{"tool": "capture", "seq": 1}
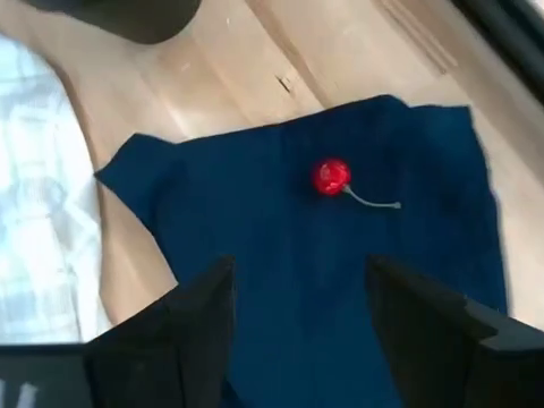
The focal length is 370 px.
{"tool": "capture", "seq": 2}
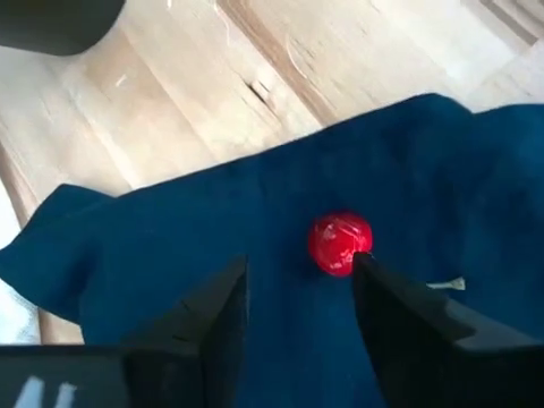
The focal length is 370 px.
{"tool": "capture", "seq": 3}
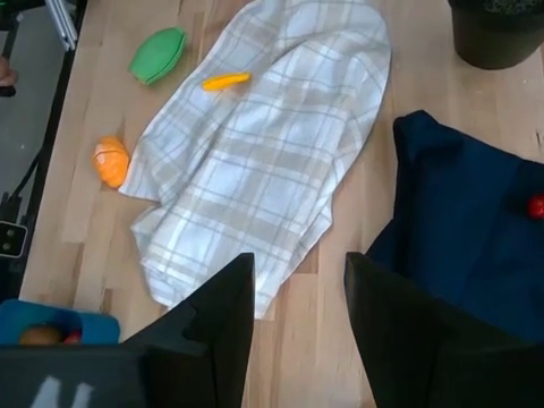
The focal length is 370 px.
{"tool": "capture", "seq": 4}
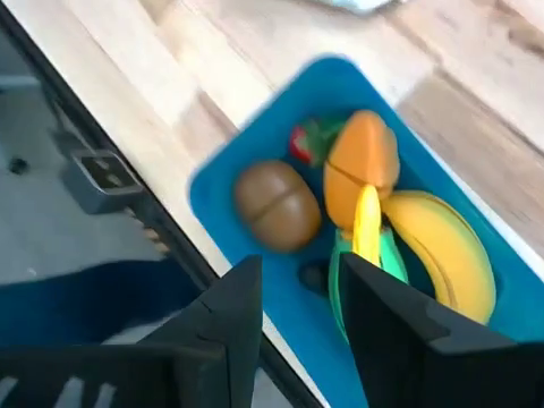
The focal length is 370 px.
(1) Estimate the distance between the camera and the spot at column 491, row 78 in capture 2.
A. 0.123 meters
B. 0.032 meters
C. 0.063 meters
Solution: A
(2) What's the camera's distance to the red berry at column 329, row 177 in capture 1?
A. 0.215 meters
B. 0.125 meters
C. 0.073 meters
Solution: A
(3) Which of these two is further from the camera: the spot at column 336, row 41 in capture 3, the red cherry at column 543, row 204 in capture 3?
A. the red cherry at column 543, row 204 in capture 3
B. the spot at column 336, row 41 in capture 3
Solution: B
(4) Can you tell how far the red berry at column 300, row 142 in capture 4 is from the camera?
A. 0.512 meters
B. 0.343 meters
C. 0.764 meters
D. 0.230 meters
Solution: D
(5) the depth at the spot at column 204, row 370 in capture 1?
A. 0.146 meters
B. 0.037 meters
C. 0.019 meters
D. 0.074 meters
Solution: D
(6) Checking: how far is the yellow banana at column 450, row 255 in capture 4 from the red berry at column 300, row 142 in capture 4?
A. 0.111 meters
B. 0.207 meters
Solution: A
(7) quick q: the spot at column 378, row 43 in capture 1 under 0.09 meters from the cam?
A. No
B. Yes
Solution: A
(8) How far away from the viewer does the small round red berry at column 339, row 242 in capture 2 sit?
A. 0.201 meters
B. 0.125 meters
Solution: B
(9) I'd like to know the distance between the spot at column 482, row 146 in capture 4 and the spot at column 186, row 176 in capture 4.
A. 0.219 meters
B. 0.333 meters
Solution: A
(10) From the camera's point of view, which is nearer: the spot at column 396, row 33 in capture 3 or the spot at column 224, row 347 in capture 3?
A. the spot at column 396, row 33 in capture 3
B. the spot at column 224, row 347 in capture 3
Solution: B
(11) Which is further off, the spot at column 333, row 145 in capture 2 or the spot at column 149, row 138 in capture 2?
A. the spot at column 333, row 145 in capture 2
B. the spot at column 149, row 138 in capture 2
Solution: B
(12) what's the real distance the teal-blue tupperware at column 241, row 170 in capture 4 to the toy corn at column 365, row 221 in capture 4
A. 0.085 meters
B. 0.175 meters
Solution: A
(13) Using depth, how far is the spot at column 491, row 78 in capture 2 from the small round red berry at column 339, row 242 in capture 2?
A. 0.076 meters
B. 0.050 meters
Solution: A
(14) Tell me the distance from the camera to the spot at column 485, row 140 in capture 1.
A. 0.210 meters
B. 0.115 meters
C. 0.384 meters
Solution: A
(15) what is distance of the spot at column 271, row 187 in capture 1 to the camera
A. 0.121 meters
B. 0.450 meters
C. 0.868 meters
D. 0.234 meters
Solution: D
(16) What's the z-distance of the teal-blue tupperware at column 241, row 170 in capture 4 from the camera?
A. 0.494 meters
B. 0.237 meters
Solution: B
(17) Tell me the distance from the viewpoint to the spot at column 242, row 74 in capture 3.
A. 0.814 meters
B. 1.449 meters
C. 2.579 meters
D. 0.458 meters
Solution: D
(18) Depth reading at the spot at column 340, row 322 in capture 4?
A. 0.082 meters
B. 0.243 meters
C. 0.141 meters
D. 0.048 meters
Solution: B
